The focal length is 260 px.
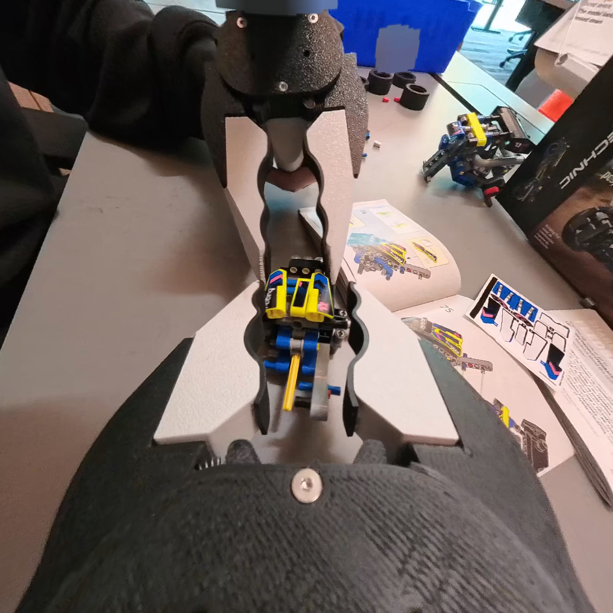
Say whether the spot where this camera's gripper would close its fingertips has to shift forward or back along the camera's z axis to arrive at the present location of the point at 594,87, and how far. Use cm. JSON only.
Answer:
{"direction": "forward", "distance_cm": 6.8}

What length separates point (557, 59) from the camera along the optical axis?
0.306 m

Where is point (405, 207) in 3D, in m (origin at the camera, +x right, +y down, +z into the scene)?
(0.111, -0.111, 0.289)

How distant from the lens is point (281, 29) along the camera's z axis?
14.6 centimetres

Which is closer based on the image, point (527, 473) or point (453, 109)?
point (527, 473)

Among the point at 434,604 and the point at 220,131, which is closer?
the point at 434,604

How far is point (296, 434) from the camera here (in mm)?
155

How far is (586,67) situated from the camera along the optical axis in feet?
0.929

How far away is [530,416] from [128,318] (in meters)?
0.283

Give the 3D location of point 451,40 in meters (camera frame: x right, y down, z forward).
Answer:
(0.284, -0.520, 0.504)

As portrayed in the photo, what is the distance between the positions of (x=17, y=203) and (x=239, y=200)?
0.165 metres

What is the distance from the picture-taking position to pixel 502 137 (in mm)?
272

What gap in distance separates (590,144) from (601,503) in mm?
280

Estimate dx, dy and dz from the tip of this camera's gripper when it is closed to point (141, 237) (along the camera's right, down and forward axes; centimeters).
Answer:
(-13.8, -4.3, 6.3)

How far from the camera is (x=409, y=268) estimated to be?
21.2 cm

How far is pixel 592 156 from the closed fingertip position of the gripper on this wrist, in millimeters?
286

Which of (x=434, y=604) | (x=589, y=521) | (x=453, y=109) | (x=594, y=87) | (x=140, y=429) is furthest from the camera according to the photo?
(x=453, y=109)

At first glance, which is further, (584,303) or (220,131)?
(584,303)

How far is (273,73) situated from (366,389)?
0.177 meters

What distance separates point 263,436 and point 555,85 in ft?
1.708

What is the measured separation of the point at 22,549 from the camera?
0.115 metres

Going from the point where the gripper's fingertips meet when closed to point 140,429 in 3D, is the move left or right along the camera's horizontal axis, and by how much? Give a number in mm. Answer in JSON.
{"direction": "left", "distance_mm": 41}

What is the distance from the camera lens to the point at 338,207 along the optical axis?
0.509ft

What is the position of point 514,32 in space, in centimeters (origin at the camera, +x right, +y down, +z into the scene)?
(314.6, -413.4, 388.4)

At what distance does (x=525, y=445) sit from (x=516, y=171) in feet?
0.941

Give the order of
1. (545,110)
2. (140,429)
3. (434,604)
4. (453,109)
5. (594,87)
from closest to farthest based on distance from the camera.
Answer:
(434,604) < (140,429) < (594,87) < (453,109) < (545,110)

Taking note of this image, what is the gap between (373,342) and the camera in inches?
3.53
